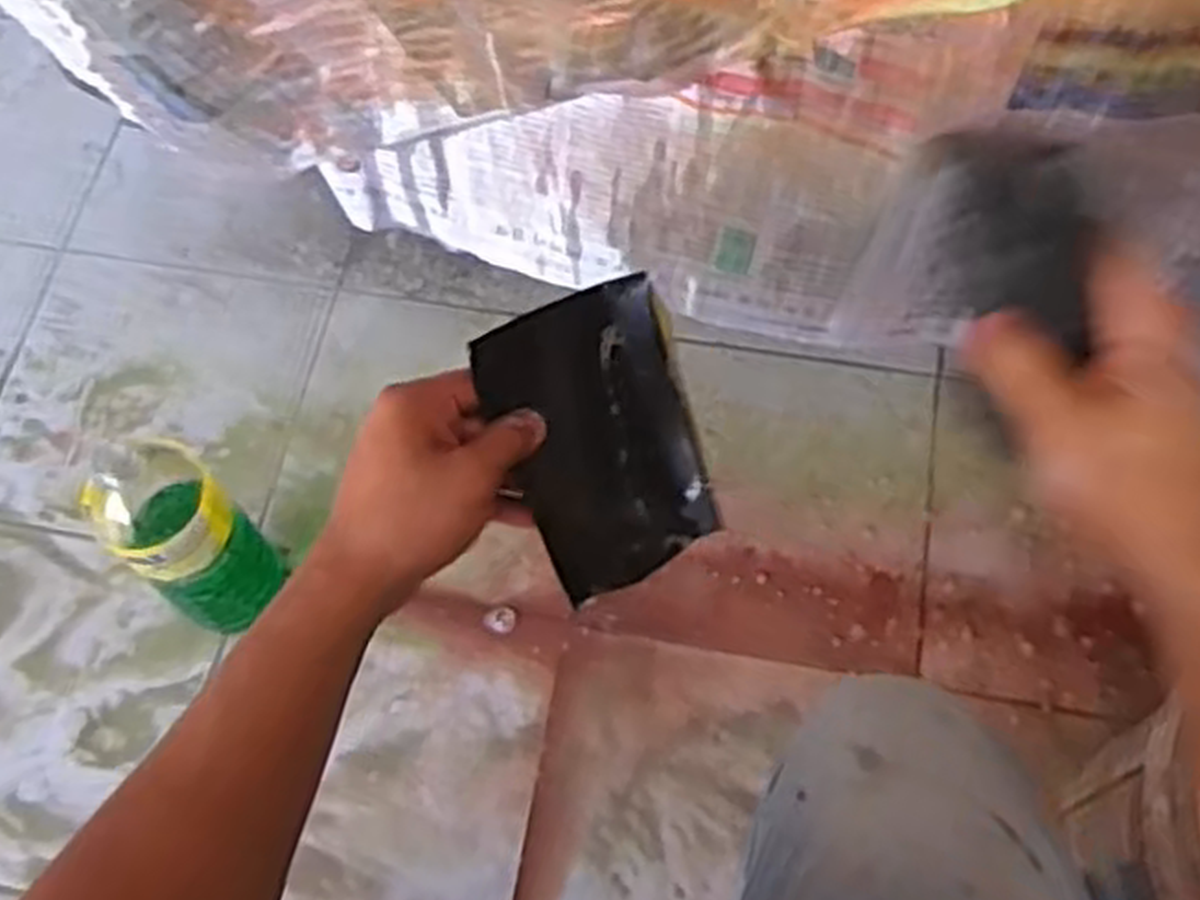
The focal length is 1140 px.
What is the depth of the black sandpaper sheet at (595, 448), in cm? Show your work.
Opposite edges: (537, 307), (646, 579)
Physical span ≈ 14.4 cm
Span in pixels = √((646 − 537)² + (579 − 307)²) = 293 px
Distance from the camera = focal length × physical span ÷ span in pixels = 1140 × 14.4 ÷ 293 = 56.0 cm
